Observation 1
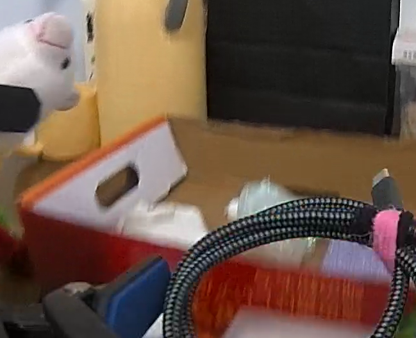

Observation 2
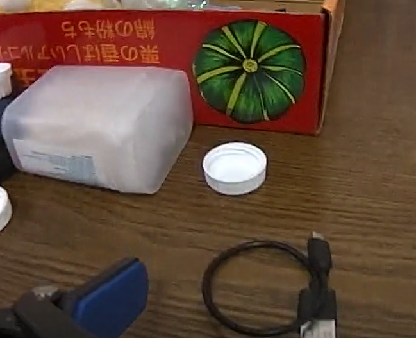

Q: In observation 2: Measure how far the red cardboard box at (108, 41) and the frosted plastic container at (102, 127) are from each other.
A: 6.6 cm
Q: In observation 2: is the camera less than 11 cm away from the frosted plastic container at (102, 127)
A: no
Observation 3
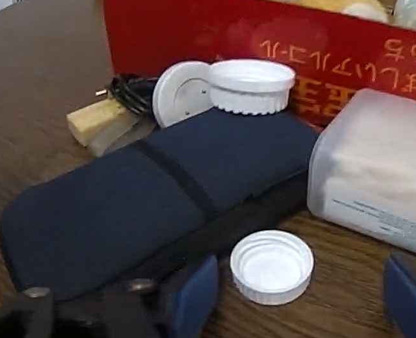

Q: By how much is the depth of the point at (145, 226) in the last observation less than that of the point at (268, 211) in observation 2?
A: 4.7 cm
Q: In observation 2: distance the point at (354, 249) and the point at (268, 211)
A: 4.2 cm
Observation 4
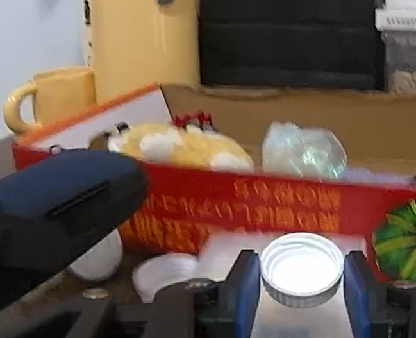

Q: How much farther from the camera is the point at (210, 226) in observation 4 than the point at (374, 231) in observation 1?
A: 14.1 cm
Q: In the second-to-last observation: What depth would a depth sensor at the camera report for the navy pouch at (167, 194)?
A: 17.2 cm
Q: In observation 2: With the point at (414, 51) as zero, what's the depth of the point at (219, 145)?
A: -7.7 cm
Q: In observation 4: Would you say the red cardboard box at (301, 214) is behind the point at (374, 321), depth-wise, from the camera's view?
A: yes
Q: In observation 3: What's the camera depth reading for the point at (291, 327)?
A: 15.6 cm
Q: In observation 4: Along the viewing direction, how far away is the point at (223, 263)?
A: 22.9 cm
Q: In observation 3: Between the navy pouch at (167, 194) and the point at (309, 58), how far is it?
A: 10.0 cm
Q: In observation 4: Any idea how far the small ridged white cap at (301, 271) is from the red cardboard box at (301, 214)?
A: 12.2 cm
